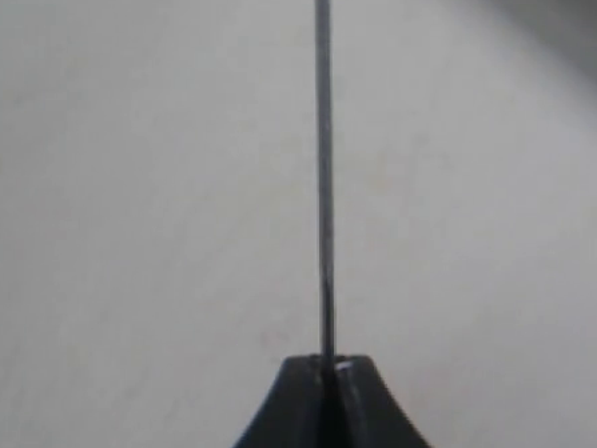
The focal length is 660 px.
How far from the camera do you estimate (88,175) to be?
0.190 meters

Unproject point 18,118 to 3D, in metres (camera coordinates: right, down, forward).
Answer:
(-0.083, -0.031, 0.199)

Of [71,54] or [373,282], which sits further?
[71,54]

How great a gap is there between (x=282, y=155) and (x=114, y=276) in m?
0.057

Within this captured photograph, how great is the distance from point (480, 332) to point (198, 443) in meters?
0.076

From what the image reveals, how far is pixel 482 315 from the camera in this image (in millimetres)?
154

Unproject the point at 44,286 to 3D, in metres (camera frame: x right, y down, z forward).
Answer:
(-0.071, 0.017, 0.187)

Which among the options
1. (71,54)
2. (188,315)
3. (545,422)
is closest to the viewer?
(545,422)

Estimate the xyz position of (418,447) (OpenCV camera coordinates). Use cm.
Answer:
(1.5, 2.9, 8.4)

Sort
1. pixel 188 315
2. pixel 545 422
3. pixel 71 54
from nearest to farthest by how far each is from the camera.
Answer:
pixel 545 422, pixel 188 315, pixel 71 54

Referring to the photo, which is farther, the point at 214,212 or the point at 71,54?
the point at 71,54

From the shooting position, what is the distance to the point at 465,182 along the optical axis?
6.32 inches

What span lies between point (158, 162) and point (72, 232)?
0.104 ft

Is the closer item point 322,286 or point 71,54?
point 322,286

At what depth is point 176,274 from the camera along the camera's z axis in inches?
6.96

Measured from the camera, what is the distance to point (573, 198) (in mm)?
153

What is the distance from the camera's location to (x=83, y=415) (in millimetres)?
177

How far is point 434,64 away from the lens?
0.550 ft

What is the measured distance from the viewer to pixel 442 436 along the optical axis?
5.97 inches

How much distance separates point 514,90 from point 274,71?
63 mm

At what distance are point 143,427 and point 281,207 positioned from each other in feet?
0.220

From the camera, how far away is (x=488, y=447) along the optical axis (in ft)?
0.488

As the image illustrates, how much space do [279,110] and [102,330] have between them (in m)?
0.076
